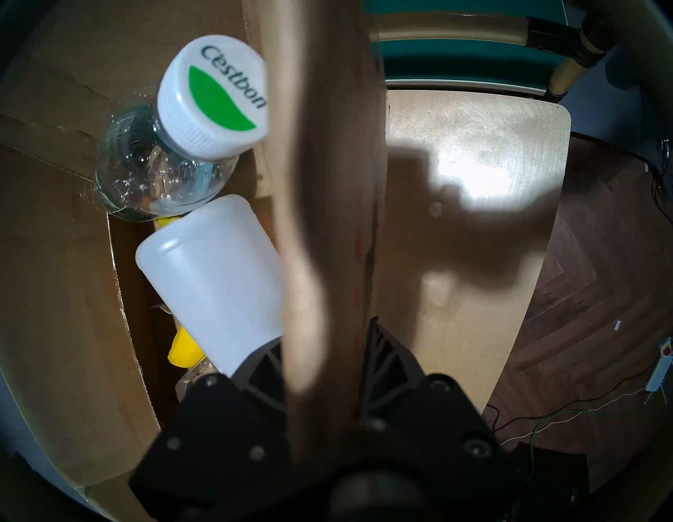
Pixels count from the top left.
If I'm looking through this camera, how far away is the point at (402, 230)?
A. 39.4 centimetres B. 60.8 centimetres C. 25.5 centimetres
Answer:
A
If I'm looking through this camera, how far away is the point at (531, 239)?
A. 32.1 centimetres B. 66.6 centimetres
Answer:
A
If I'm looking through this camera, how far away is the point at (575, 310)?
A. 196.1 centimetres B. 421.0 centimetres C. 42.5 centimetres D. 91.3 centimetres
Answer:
D
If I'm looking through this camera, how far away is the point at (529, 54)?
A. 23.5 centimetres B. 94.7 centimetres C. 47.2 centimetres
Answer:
A
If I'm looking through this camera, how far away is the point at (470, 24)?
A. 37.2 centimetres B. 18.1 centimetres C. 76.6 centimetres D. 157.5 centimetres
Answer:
B
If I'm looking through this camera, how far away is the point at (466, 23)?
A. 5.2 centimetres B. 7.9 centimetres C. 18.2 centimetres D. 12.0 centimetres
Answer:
C
